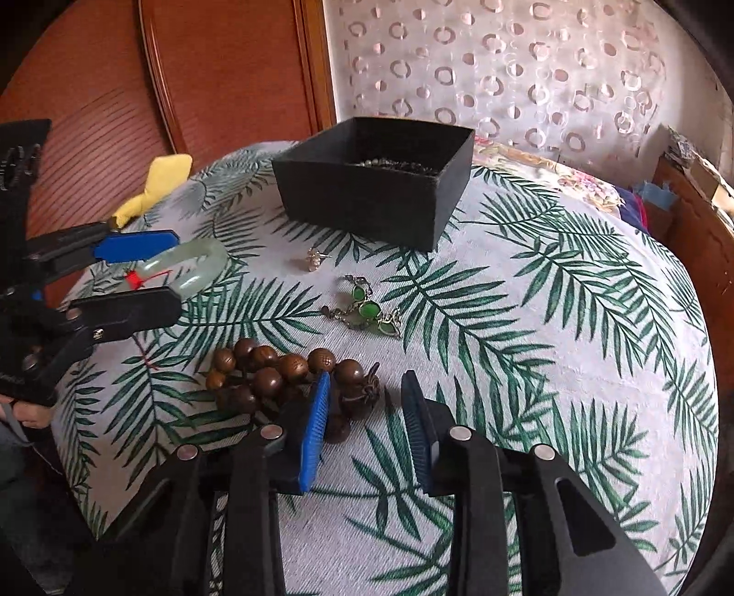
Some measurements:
What's the depth of point (534, 118) in this frame (cm)? 126.8 centimeters
What's the depth of point (290, 504) in this frame (cm)? 9.7 centimeters
What's the depth of point (393, 414) in this frame (cm)? 12.1 centimeters
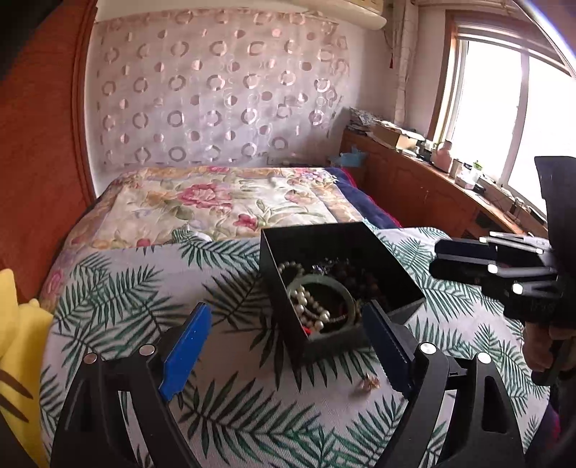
What's the depth of point (225, 261) in this frame (cm)? 25.6 centimeters
What's the depth of point (326, 111) in this frame (cm)? 176.7 centimeters
What's the depth of point (441, 105) in this frame (cm)? 124.2 centimeters
